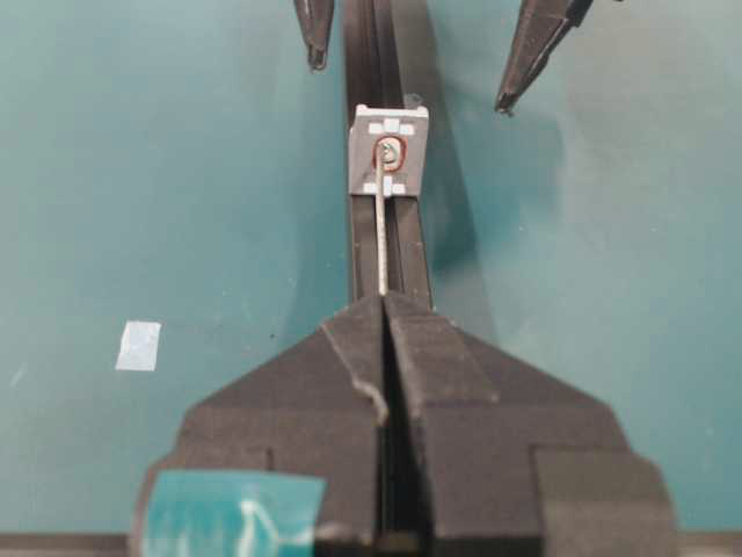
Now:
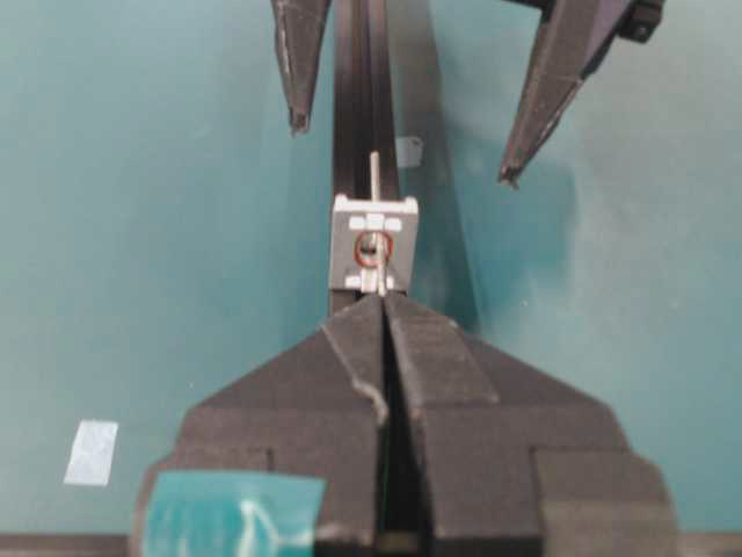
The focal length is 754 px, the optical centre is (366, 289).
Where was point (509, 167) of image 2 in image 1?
[505, 94]
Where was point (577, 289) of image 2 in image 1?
[566, 217]
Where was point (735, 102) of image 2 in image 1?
[706, 66]
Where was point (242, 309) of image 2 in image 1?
[266, 232]
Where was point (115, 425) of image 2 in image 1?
[158, 324]
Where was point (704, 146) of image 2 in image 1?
[678, 102]
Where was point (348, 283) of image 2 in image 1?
[365, 189]
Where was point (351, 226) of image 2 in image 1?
[370, 131]
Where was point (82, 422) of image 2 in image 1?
[128, 323]
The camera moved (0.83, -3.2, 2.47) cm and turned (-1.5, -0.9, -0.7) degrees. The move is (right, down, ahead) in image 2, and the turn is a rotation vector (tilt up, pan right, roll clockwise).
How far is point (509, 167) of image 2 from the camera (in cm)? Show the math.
Same point in image 1: (505, 94)
Lens distortion: small
With the camera's turn undone = (505, 94) rotated by (1.5, 0.9, 0.7) degrees = (521, 74)
Parallax in y = 74 − 167 = -93 px
Pixels from centre = 74 − 289 = -215 px
Depth = (focal length × move down − pixels from centre × move ahead) ÷ parallax = (754 × (-3.2) − (-215) × 2.47) ÷ (-93) = (-2412.8 − (-531.05)) ÷ (-93) = -1881.75 ÷ (-93) = 20.2 cm
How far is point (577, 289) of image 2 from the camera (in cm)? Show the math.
Same point in image 1: (566, 217)
Lens distortion: small
With the camera's turn undone = (566, 217) rotated by (1.5, 0.9, 0.7) degrees = (580, 199)
Parallax in y = 199 − 289 = -90 px
Pixels from centre = 199 − 289 = -90 px
Depth = (focal length × move down − pixels from centre × move ahead) ÷ parallax = (754 × (-3.2) − (-90) × 2.47) ÷ (-90) = (-2412.8 − (-222.3)) ÷ (-90) = -2190.5 ÷ (-90) = 24.3 cm
